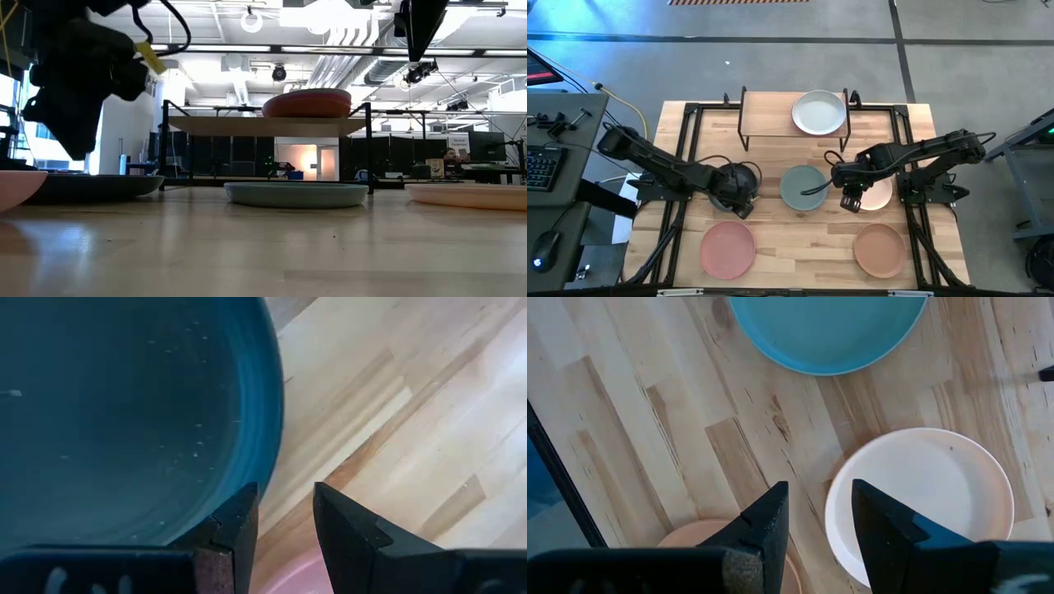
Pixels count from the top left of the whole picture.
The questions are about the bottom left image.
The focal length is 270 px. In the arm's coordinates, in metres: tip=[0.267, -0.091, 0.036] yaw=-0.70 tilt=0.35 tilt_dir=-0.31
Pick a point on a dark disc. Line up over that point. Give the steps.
Dark disc: pixel (123, 421)
Going straight down, the gripper lands at: (257, 464)
Gap right in the image ≈ -0.067 m
Gap up in the image ≈ 0.026 m
Image right, in the arm's axes = (cos(yaw), sin(yaw)) = (cos(-0.70), sin(-0.70)) = (0.765, -0.644)
Image up, in the arm's axes = (-sin(yaw), cos(yaw)) = (0.644, 0.765)
Move = gap right × image right + gap up × image up = -0.067 × (0.765, -0.644) + 0.026 × (0.644, 0.765) = (-0.035, 0.063) m
Target = tip + move = (0.267, -0.091) + (-0.035, 0.063) = (0.232, -0.028) m
Distance to move = √((-0.035)² + 0.063²) = 0.072 m
Lined up before the move (within 0.02 m)? 0.072 ≥ 0.02, so no
